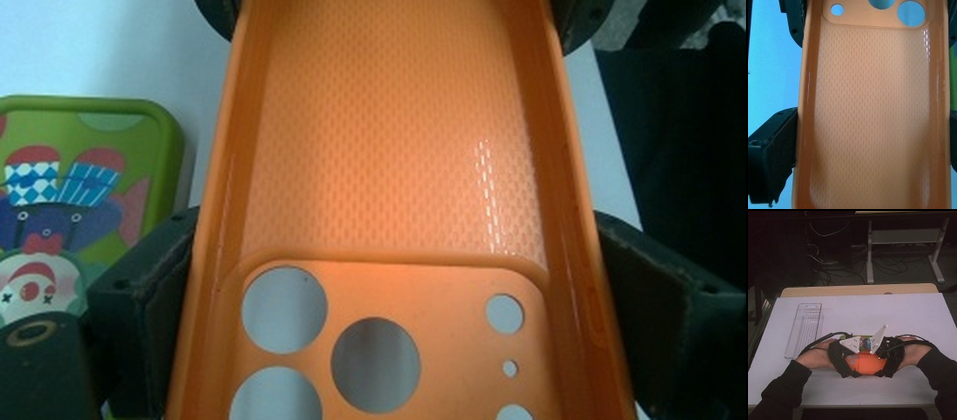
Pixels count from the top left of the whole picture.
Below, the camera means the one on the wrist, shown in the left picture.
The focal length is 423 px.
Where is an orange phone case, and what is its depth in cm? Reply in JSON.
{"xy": [395, 150], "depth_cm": 9.0}
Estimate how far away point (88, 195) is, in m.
0.149
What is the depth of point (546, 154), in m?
0.088
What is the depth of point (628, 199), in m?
0.173
